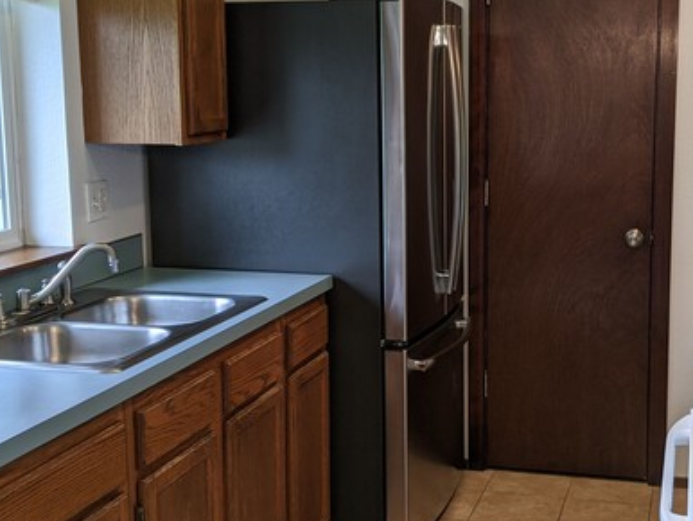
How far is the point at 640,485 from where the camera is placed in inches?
159

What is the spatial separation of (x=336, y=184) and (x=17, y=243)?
915 mm

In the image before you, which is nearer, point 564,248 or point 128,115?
point 128,115

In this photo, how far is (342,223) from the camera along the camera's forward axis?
132 inches

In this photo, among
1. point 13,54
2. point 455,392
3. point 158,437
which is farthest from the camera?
point 455,392

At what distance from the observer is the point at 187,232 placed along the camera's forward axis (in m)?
3.51

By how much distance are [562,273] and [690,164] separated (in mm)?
599

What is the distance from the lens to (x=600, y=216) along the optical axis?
3958 millimetres

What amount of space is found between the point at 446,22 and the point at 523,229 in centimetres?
89

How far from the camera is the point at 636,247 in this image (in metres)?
3.93

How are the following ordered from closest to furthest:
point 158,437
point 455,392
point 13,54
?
1. point 158,437
2. point 13,54
3. point 455,392

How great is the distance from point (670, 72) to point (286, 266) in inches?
59.7

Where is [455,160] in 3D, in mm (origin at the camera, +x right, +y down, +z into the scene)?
(356, -327, 3633)

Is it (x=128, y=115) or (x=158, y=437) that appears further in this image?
(x=128, y=115)

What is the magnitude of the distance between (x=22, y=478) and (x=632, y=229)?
8.49 feet

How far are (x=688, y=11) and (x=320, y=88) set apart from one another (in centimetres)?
138

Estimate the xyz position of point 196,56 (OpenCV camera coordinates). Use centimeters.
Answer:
(-42, -57, 315)

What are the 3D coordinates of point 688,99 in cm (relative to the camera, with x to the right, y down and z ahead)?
(119, -56, 380)

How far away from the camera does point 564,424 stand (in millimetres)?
4126

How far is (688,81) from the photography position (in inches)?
149

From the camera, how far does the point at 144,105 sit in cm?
312

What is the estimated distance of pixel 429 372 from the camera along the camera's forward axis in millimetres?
3577

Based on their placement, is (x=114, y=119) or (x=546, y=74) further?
(x=546, y=74)
